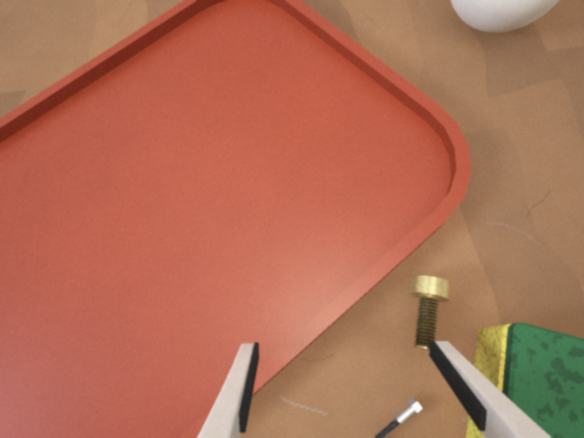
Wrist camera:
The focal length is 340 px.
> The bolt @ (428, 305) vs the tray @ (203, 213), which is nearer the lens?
the bolt
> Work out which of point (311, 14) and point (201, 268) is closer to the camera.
point (201, 268)
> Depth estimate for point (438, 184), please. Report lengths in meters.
around 0.160 metres
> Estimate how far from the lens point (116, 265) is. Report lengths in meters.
around 0.161 metres
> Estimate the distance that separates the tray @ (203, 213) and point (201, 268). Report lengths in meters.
around 0.027 metres
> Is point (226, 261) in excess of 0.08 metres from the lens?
yes
